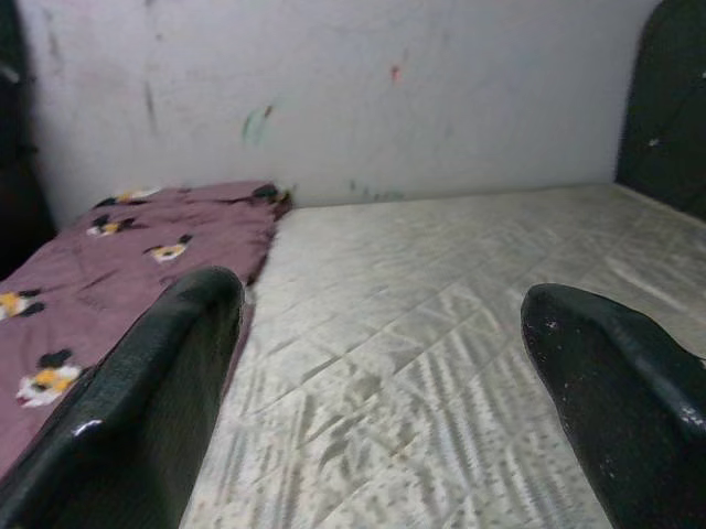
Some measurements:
Say the depth of the point at [33, 78]. Report lengths in centimetres.
Answer: 123.5
If you stretched a string from the point at [533, 359] straight to the point at [479, 384], how long would it be? Report lengths in centimetres.
Answer: 57.6
How much distance separates the camera from the point at [479, 384]? Report lengths in centimetres.
Answer: 64.0
Depth of the point at [161, 316] from the viewer? Report lengths in centimetres.
Answer: 7.5
Between the point at [445, 423] and the point at [464, 501], which is at greater depth?
Answer: point at [445, 423]
please estimate depth for the point at [463, 468]
Report lengths in centimetres.
Answer: 51.3
So how far is the point at [445, 423] from the point at [464, 501]? Report lengths in centimetres.
Answer: 11.2
